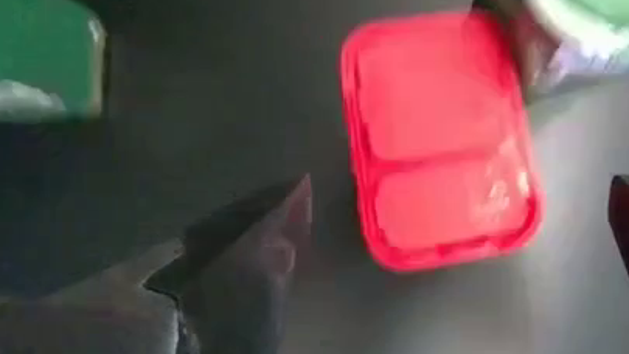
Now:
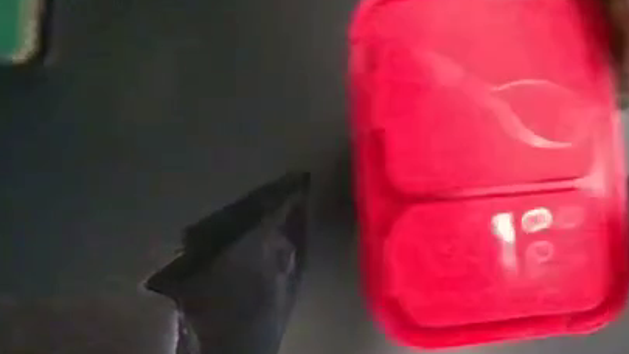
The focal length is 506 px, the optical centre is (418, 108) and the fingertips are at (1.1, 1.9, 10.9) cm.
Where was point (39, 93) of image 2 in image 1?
[105, 137]
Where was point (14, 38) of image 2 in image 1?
[86, 93]
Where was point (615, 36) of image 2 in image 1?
[515, 52]
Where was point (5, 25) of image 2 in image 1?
[79, 83]
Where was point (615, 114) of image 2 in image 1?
[520, 100]
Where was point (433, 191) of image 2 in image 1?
[402, 158]
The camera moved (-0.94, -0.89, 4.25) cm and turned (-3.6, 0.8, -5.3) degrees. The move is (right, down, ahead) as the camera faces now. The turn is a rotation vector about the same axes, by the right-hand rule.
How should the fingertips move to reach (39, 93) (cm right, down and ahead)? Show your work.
In image 1: (105, 137)
Lens distortion: small
With the camera's turn undone = (105, 137) rotated by (3.6, -0.8, 5.3) degrees = (95, 76)
Shift in x = 95 - 39 = 56 px
Pixels from centre = 95 - 418 = -323 px
Depth = (focal length * move right - pixels from centre * move ahead) / shift = (506 * (-0.94) - (-323) * 4.25) / 56 = (-475.64 - (-1372.75)) / 56 = 897.11 / 56 = 16.0 cm
Right of the camera ~ -12.2 cm
Down from the camera ~ -0.5 cm
Offset = (right, down, depth) - fingertips = (-12.2, -0.5, 16.0) - (1.1, 1.9, 10.9) = (-13.3, -2.4, 5.1) cm
Between the fingers? no
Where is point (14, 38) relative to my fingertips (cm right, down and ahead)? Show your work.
In image 1: (86, 93)
Lens distortion: small
With the camera's turn undone = (86, 93) rotated by (3.6, -0.8, 5.3) degrees = (78, 29)
Shift in x = 78 - 14 = 64 px
Pixels from centre = 78 - 418 = -340 px
Depth = (focal length * move right - pixels from centre * move ahead) / shift = (506 * (-0.94) - (-340) * 4.25) / 64 = (-475.64 - (-1445)) / 64 = 969.36 / 64 = 15.1 cm
Right of the camera = (x - centre x) * depth / focal length = (14 - 418) * 15.1 / 506 = -12.1 cm
Down from the camera = (y - centre y) * depth / focal length = (38 - 108) * 15.1 / 506 = -2.1 cm
Offset = (right, down, depth) - fingertips = (-12.1, -2.1, 15.1) - (1.1, 1.9, 10.9) = (-13.2, -4.0, 4.2) cm
Between the fingers? no
